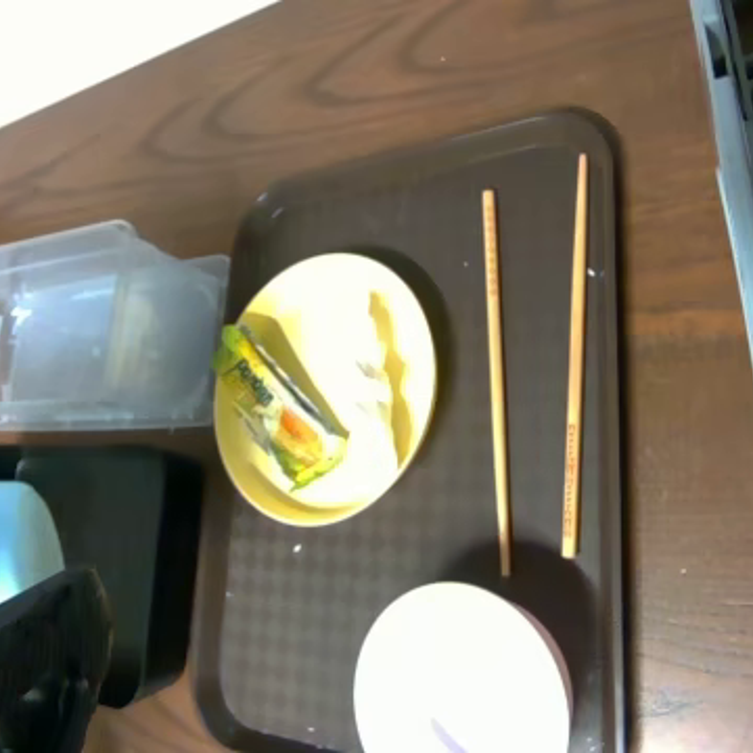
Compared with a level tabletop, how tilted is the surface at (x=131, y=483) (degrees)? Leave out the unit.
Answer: 1
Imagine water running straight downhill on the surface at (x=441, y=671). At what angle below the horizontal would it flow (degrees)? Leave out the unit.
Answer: 39
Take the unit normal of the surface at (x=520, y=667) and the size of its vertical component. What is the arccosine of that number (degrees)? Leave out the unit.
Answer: 28
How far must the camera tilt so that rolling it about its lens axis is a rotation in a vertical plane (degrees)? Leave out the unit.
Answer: 55
